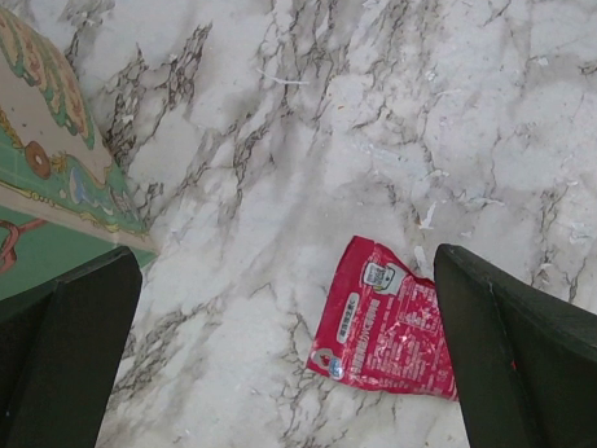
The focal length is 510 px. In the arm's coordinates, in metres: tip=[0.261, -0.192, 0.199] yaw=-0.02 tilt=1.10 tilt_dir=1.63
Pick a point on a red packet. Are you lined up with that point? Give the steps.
Red packet: at (378, 342)
Spot straight below the gripper: (343, 284)
Offset right in the image ≈ 0.022 m
Offset up in the image ≈ -0.036 m
Image right, in the arm's axes = (cos(yaw), sin(yaw)) = (cos(-0.02), sin(-0.02)) = (1.000, -0.020)
Image up, in the arm's axes = (-sin(yaw), cos(yaw)) = (0.020, 1.000)
Move = offset right × image right + offset up × image up = 0.022 × (1.000, -0.020) + (-0.036) × (0.020, 1.000) = (0.021, -0.036) m
Goal = tip + move = (0.261, -0.192) + (0.021, -0.036) = (0.282, -0.228) m
Length of the move = √(0.021² + (-0.036)²) = 0.042 m
Lined up (within 0.02 m)? 0.042 ≥ 0.02, so no
